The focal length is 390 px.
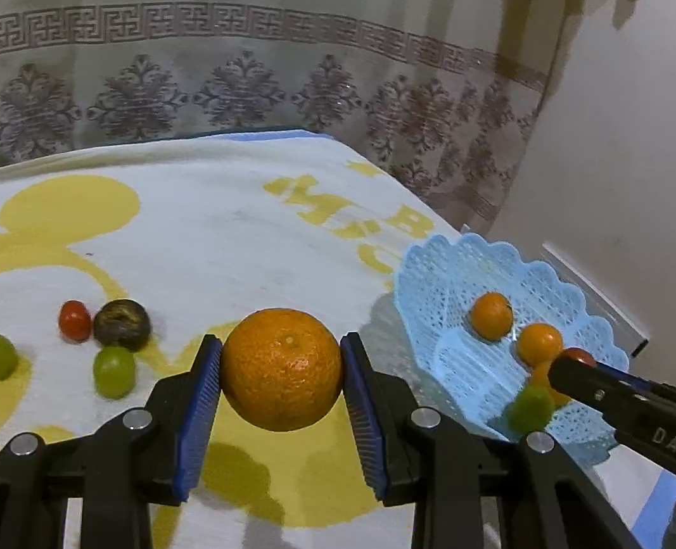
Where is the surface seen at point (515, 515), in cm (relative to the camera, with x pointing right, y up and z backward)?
(3.7, -4.9, -6.2)

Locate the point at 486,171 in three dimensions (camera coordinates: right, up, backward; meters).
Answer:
(0.430, 0.283, -1.029)

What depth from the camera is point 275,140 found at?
0.510m

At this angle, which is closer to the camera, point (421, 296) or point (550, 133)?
point (421, 296)

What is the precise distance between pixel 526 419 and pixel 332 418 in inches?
5.21

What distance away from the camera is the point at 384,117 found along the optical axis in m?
0.594

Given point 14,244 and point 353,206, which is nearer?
point 14,244

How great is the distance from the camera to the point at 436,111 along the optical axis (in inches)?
25.78

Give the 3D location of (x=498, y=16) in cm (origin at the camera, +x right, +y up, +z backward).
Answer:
(40.7, 59.0, -71.9)

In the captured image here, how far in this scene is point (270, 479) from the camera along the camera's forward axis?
0.197 meters

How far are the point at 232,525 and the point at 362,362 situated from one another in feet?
0.458

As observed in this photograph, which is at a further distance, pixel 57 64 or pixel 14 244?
pixel 57 64

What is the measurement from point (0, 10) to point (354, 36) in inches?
20.97

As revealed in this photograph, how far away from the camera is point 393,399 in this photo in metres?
0.091

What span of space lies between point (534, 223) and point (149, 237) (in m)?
1.019

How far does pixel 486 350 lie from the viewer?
0.298 meters

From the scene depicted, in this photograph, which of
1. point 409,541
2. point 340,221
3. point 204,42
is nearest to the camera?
point 409,541

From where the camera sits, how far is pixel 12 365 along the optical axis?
18.2 centimetres

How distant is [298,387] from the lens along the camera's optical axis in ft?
0.353

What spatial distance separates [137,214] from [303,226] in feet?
0.529

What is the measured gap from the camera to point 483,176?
1.043 meters

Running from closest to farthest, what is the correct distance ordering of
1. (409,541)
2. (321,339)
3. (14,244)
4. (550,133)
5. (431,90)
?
(321,339) → (409,541) → (14,244) → (431,90) → (550,133)

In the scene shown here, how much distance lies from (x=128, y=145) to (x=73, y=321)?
0.264m
